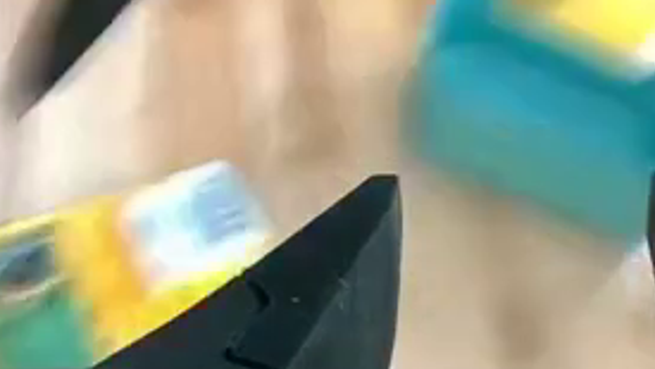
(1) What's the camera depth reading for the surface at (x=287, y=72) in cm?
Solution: 39.7 centimeters
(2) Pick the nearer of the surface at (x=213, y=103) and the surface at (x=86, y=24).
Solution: the surface at (x=86, y=24)
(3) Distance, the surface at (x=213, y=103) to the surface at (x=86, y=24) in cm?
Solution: 15.8 centimeters
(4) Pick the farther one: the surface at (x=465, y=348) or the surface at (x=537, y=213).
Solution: the surface at (x=537, y=213)
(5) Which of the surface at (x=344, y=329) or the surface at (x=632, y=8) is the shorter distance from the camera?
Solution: the surface at (x=344, y=329)
